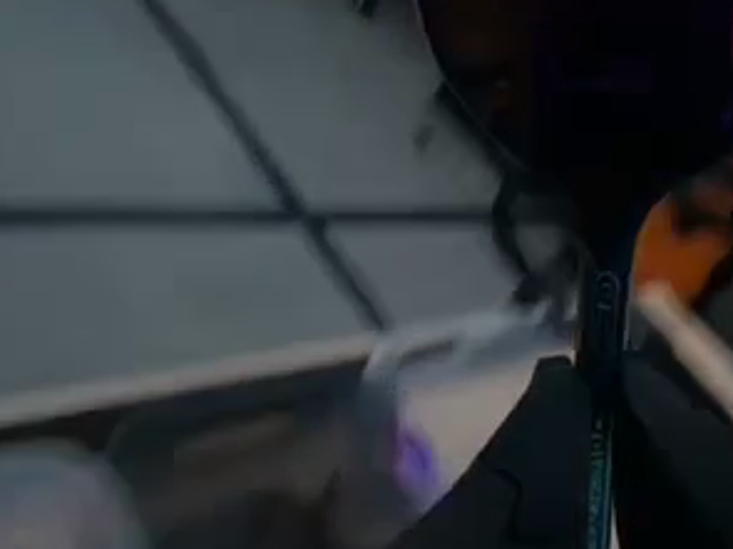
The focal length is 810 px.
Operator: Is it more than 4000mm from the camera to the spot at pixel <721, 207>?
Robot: no
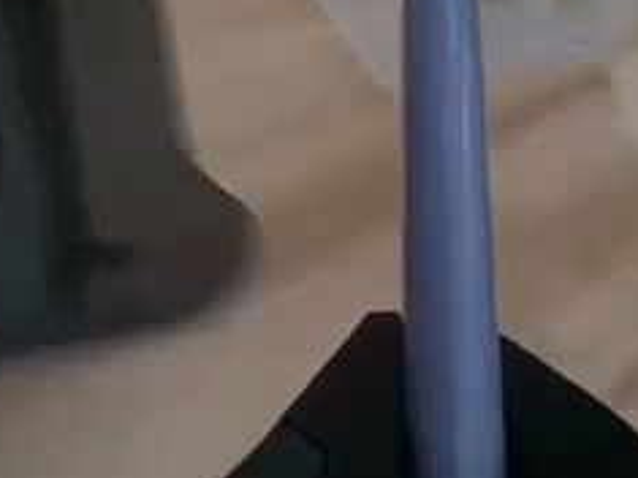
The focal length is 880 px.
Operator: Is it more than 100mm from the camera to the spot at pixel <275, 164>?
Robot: yes
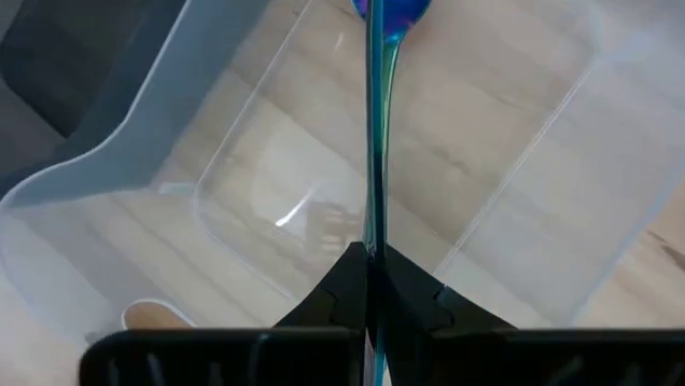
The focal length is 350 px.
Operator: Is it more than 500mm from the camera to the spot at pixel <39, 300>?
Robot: no
